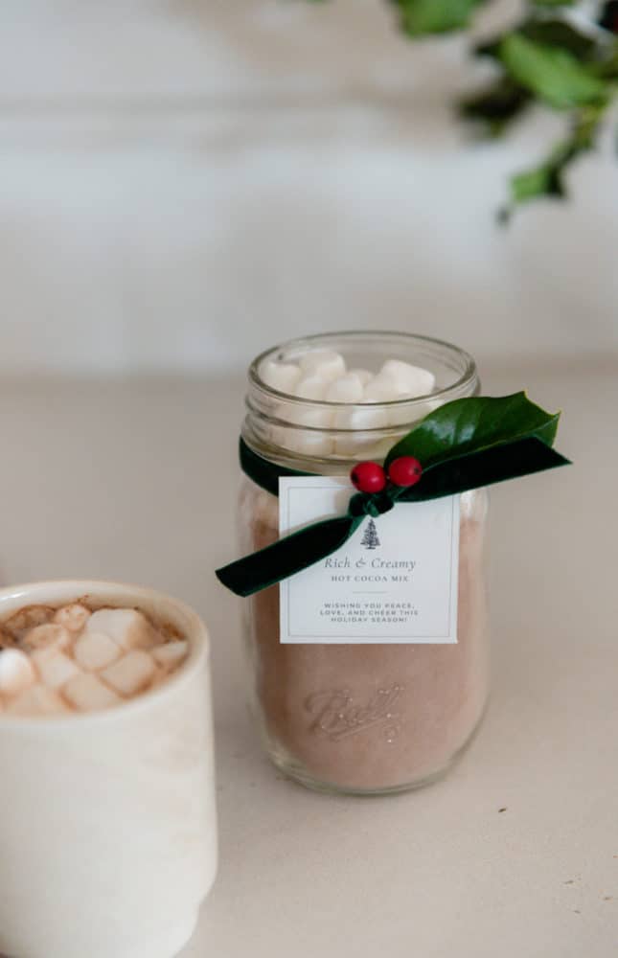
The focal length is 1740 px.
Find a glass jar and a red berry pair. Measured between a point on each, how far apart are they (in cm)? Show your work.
Glass jar: at (384, 677), depth ~ 55.2 cm
Red berry pair: at (378, 475), depth ~ 52.0 cm
Offset across the image ~ 6.4 cm
Depth offset = 55.2 - 52.0 = 3.2 cm
Straight-line distance = sqrt(offset across the image**2 + depth offset**2) = sqrt(6.4**2 + 3.2**2) = 7.2 cm
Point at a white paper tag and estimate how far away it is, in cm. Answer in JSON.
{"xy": [371, 570], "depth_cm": 54.2}
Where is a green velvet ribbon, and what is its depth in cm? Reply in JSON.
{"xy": [363, 506], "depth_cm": 52.6}
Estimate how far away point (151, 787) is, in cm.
47.5
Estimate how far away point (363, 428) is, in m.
0.532
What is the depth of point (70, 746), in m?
0.459
